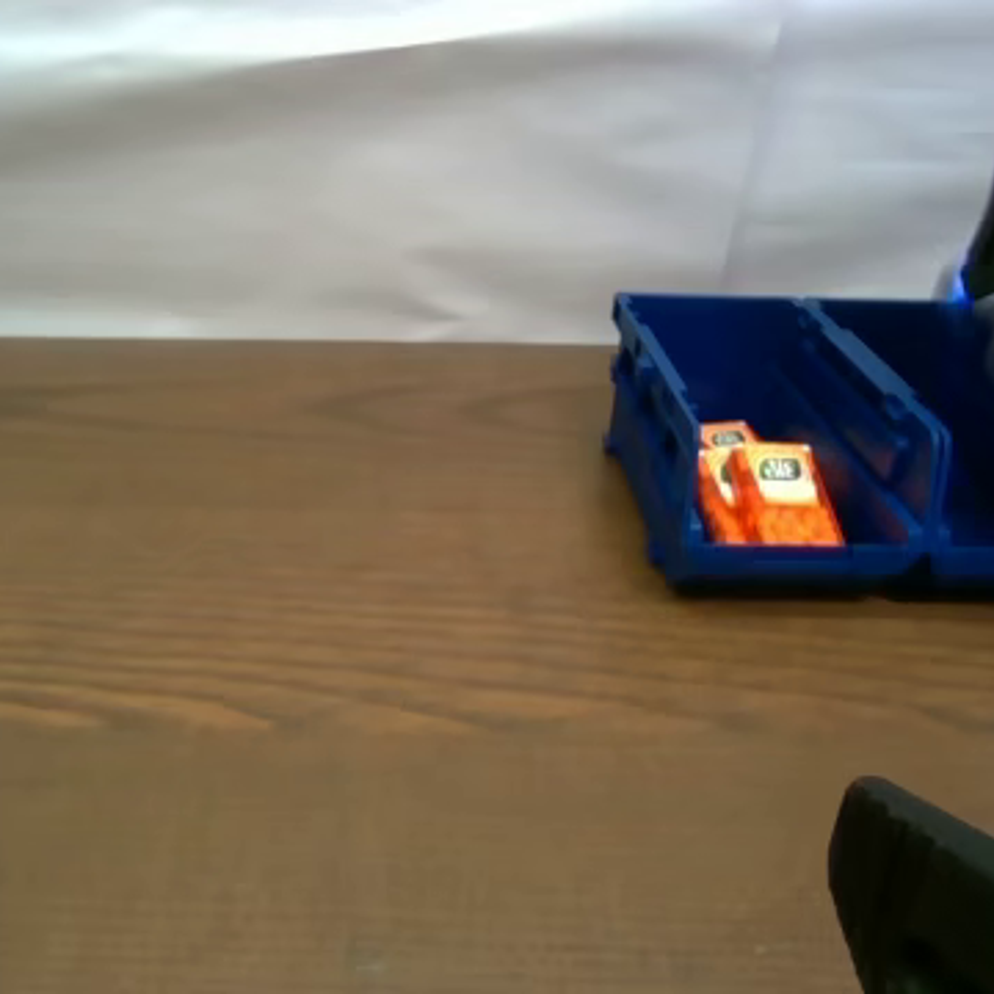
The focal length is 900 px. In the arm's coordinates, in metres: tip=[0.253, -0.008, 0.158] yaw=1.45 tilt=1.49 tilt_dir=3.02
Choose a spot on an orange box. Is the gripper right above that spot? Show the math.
Orange box: pixel (782, 501)
Where the gripper would land: below the image
Gap right in the image ~ 0.157 m
Gap up in the image ~ 0.273 m
Image right, in the arm's axes = (cos(yaw), sin(yaw)) = (cos(1.45), sin(1.45)) = (0.121, 0.993)
Image up, in the arm's axes = (-sin(yaw), cos(yaw)) = (-0.993, 0.121)
Move = gap right * image right + gap up * image up = 0.157 * (0.121, 0.993) + 0.273 * (-0.993, 0.121) = (-0.252, 0.189) m
Target = tip + move = (0.253, -0.008) + (-0.252, 0.189) = (0.001, 0.181) m
Distance to move = sqrt((-0.252)**2 + 0.189**2) = 0.315 m
Lined up (within 0.02 m)? 0.315 >= 0.02, so no
